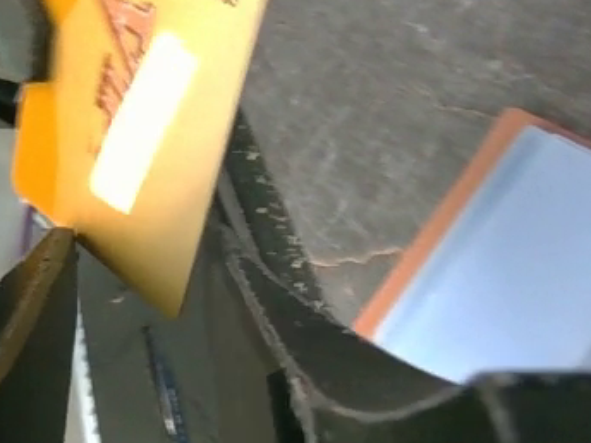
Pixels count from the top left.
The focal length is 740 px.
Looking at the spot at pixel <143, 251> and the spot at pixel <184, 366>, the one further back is the spot at pixel <184, 366>.
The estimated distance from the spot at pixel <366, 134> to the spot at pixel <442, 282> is 8.3 centimetres.
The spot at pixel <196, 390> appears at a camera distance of 34.8 centimetres.
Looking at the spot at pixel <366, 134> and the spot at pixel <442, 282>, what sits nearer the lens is the spot at pixel <442, 282>.
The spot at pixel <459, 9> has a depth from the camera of 32.2 centimetres.
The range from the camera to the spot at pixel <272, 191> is 36.3 centimetres.
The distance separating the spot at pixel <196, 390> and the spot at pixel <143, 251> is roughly 23.3 centimetres.
